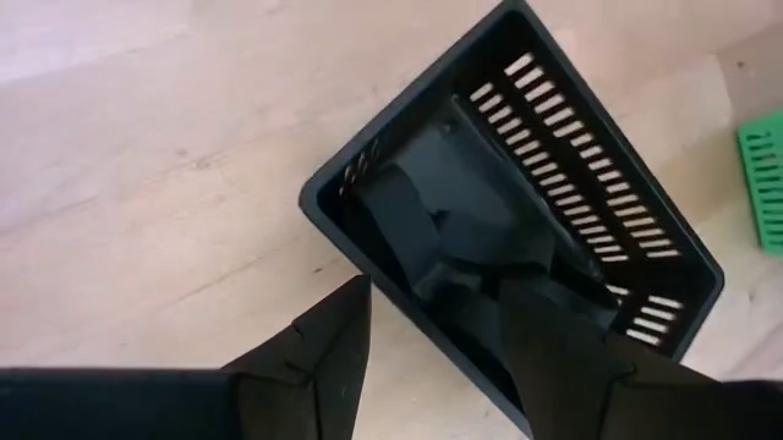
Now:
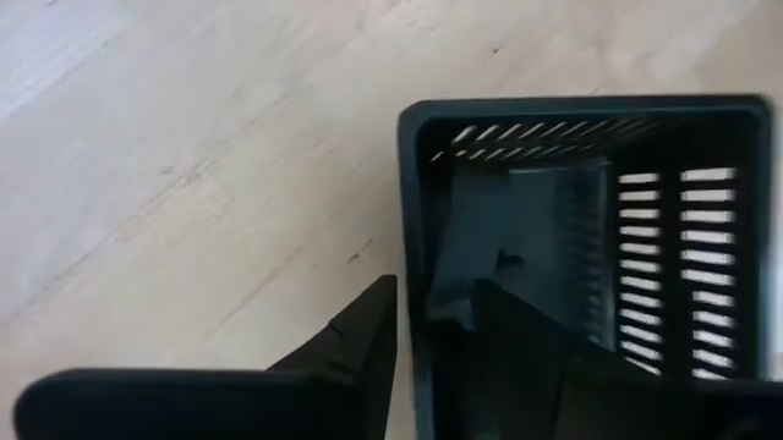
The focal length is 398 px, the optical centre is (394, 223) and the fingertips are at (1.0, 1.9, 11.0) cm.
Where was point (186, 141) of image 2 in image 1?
[206, 136]
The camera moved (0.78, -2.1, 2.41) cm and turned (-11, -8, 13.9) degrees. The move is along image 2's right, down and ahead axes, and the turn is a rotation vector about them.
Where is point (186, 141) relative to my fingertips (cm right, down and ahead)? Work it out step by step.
In image 1: (206, 136)
Lens distortion: small
Without the rotation = (206, 136) rotated by (11, 8, -13.9) degrees = (238, 102)
Parallax in x = 238 − 186 = 52 px
Pixels from centre = 238 − 394 = -156 px
Depth = (focal length × move right − pixels from centre × move ahead) ÷ parallax = (398 × 0.78 − (-156) × 2.41) ÷ 52 = (310.44 − (-375.96)) ÷ 52 = 686.4 ÷ 52 = 13.2 cm
Right of the camera = (x − centre x) × depth ÷ focal length = (186 − 394) × 13.2 ÷ 398 = -6.9 cm
Down from the camera = (y − centre y) × depth ÷ focal length = (141 − 223) × 13.2 ÷ 398 = -2.7 cm
Offset = (right, down, depth) − fingertips = (-6.9, -2.7, 13.2) − (1.0, 1.9, 11.0) = (-7.9, -4.6, 2.2) cm
Would closing now pinch that exact spot? no
